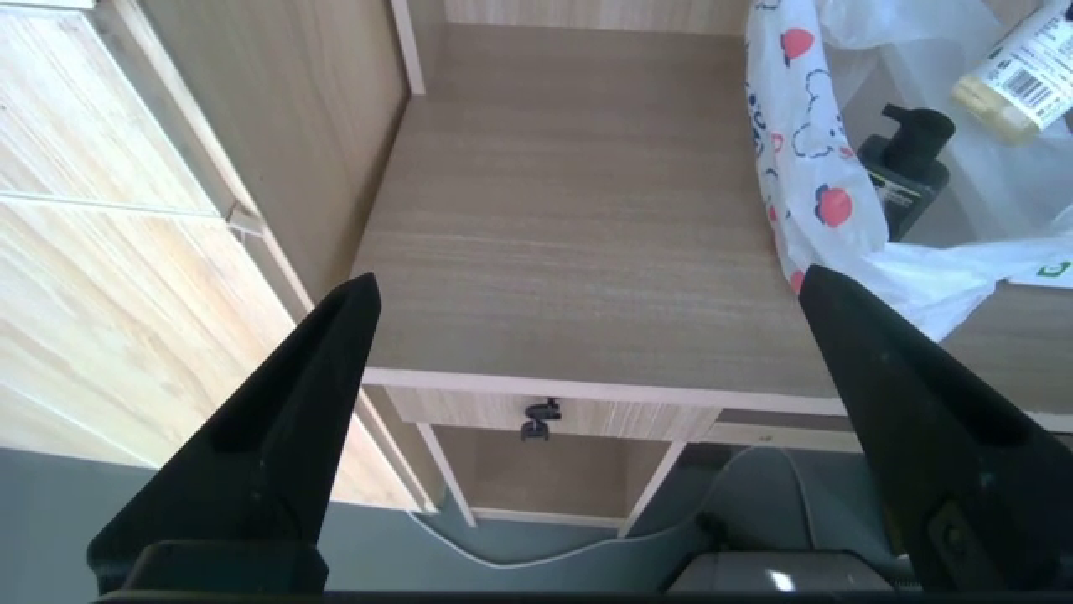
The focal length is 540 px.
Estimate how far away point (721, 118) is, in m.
0.567
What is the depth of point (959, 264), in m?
0.327
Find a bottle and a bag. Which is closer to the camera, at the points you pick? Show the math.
Bottle: at (911, 177), depth ≈ 38.3 cm
Bag: at (865, 52), depth ≈ 44.7 cm
Comparison: 38.3 < 44.7
Closer to the camera: bottle
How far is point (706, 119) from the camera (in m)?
0.565
